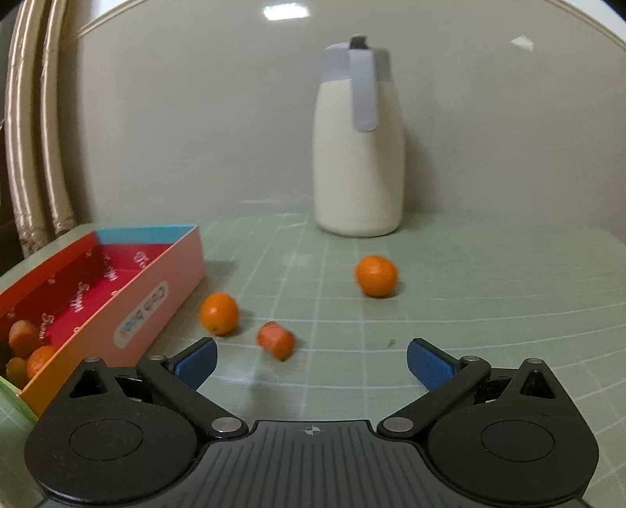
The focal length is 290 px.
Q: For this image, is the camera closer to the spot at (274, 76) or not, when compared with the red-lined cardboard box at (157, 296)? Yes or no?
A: no
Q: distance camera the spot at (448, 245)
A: approx. 35.7 centimetres
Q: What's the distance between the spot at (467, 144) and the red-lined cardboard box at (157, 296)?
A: approx. 52.5 centimetres
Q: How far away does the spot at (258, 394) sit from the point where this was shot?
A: approx. 16.7 centimetres
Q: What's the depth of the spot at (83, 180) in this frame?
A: approx. 56.2 centimetres
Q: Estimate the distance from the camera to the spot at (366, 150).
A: approx. 33.0 centimetres
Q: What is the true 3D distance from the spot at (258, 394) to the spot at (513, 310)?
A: approx. 22.9 centimetres
